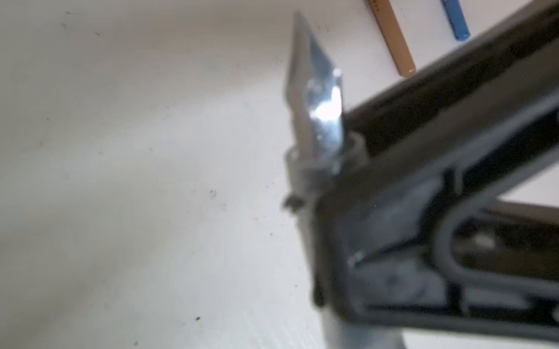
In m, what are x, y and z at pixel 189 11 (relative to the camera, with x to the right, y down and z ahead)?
(-0.034, -0.062, 0.190)

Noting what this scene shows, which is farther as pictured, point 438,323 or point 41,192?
point 41,192

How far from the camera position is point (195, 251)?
6.78 inches

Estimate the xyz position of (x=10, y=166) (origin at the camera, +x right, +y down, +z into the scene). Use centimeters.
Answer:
(-7.2, -0.3, 14.8)

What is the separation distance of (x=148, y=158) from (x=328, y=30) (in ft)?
0.377

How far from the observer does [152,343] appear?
15.9 cm

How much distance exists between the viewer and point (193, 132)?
0.180 metres

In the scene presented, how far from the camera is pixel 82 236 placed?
15.4 centimetres

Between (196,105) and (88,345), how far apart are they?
8.1cm

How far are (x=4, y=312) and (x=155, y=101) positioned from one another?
7.2 cm

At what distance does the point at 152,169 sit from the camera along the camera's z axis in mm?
169

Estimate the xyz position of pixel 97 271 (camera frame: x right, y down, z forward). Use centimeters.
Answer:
(-5.2, 2.6, 15.5)

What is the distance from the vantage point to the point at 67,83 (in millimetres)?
161

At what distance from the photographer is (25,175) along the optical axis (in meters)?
0.150

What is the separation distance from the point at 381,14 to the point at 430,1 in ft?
0.238

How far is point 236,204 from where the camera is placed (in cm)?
18.5

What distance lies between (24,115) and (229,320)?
8.9cm

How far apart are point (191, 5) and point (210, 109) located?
4.2cm

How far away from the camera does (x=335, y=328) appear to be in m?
0.059
